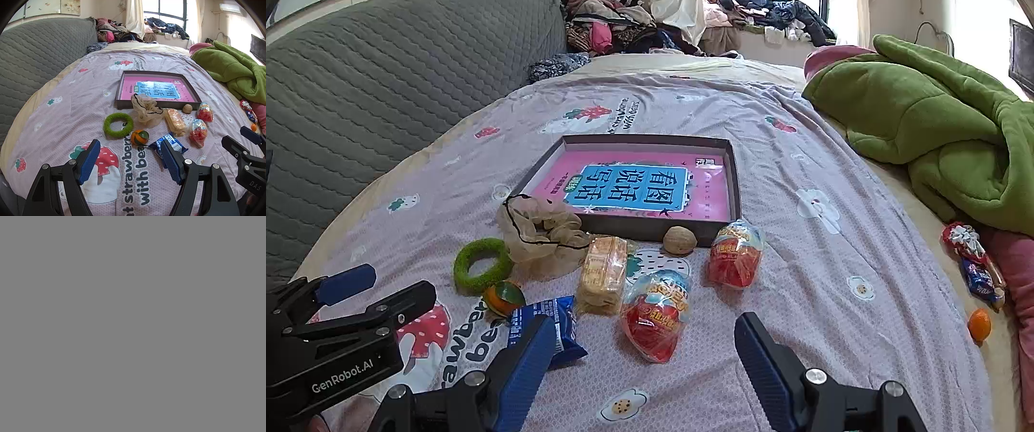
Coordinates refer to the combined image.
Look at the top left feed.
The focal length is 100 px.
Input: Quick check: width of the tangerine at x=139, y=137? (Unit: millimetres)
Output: ~42 millimetres
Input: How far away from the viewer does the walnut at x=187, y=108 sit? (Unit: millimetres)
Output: ~292 millimetres
